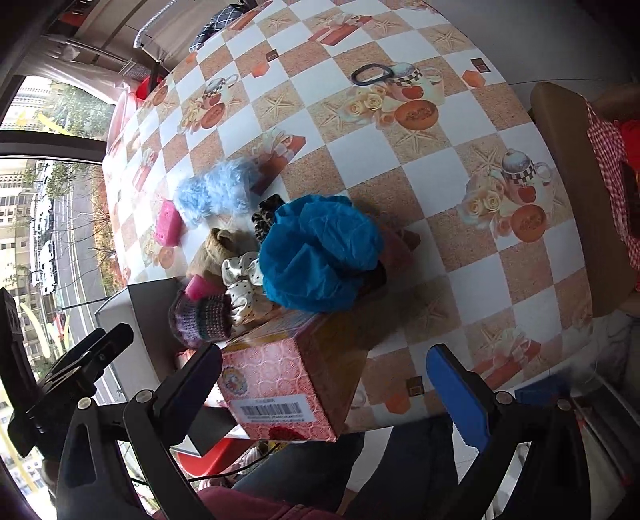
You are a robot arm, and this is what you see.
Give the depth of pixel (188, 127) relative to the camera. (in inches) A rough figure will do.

13 in

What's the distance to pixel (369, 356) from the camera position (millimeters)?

274 mm

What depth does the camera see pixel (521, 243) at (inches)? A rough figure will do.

8 in

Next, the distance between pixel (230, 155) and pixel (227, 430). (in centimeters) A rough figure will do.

44 cm

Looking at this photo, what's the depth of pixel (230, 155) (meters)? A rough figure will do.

0.30 m

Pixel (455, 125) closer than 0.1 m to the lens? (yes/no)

No

